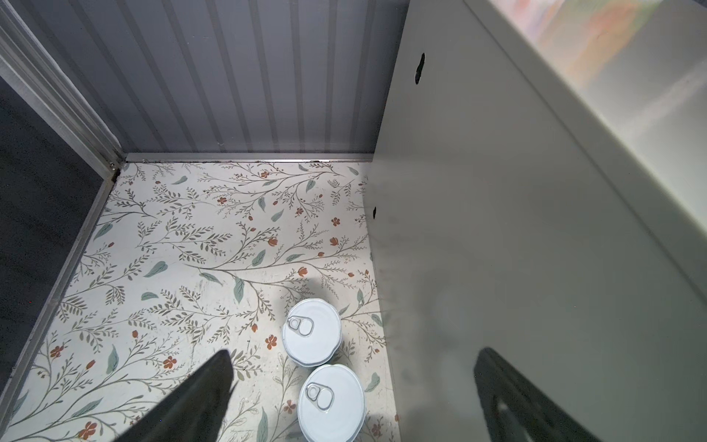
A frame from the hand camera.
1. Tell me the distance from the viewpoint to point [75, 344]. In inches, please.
Point [75, 344] sits about 12.7 inches away.
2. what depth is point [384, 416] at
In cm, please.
32.3 centimeters or so.
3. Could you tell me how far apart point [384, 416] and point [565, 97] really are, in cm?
Best guess: 36.5 centimeters.
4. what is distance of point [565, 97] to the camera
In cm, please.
9.8 centimeters from the camera.
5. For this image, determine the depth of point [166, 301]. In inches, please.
That's 14.2 inches.
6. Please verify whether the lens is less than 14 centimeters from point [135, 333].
no
